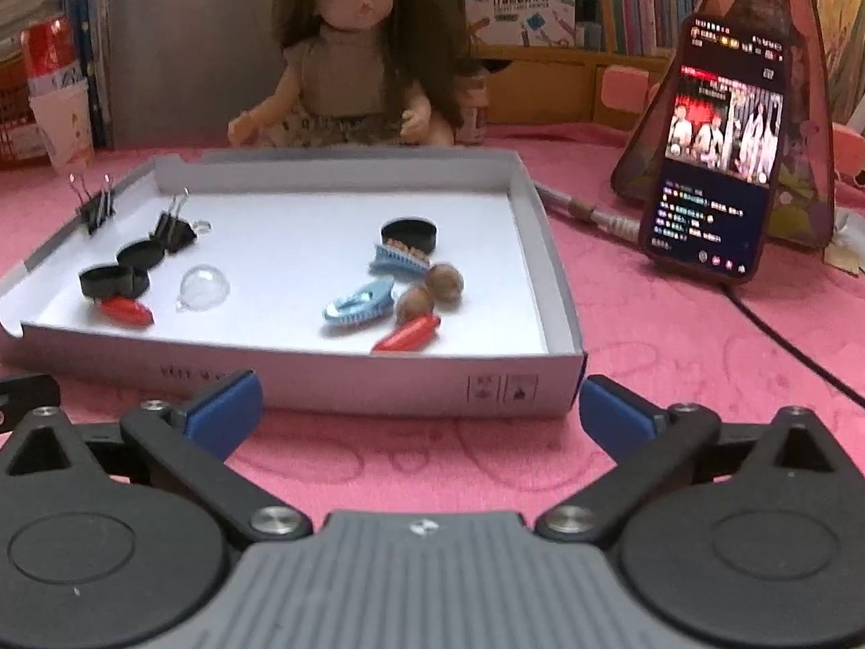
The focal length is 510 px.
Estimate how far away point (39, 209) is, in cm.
38.1
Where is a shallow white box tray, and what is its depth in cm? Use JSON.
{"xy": [294, 221], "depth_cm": 33.7}
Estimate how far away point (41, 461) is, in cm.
6.6
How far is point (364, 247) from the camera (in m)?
0.31
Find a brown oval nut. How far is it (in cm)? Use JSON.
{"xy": [444, 279], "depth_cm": 25.3}
